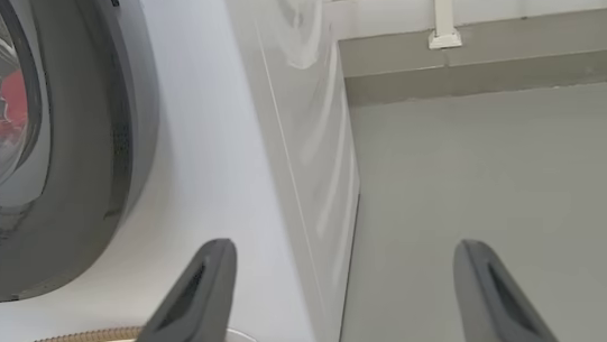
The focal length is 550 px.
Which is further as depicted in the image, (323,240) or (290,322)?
(323,240)

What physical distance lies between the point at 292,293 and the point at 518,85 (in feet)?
2.972

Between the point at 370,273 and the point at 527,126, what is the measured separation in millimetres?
510

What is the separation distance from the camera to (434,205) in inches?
36.51

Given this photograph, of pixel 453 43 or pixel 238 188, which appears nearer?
pixel 238 188

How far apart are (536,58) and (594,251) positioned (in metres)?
0.580

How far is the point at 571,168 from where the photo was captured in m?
0.941

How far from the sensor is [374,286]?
2.573 ft

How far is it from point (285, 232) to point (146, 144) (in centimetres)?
14.4

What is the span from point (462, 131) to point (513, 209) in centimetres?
28.7

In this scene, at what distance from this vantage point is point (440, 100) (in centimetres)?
126.8

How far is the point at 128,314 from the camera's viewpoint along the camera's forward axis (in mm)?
590

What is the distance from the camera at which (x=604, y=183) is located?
35.00 inches

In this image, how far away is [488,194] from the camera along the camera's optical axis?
0.926 meters

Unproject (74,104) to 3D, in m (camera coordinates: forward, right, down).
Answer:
(0.402, -0.163, -0.046)

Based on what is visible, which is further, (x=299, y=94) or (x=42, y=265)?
(x=299, y=94)

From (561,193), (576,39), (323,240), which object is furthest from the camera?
(576,39)

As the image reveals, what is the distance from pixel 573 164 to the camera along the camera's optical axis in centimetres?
95.2

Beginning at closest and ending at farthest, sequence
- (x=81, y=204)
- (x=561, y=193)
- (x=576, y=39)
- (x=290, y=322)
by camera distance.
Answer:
(x=81, y=204), (x=290, y=322), (x=561, y=193), (x=576, y=39)

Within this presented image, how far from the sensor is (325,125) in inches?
28.38

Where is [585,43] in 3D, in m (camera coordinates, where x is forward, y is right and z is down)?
(1.214, 0.621, -0.282)

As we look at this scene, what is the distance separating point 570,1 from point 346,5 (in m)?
0.568

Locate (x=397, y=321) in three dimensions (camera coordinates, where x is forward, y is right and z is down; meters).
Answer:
(0.723, 0.125, 0.203)
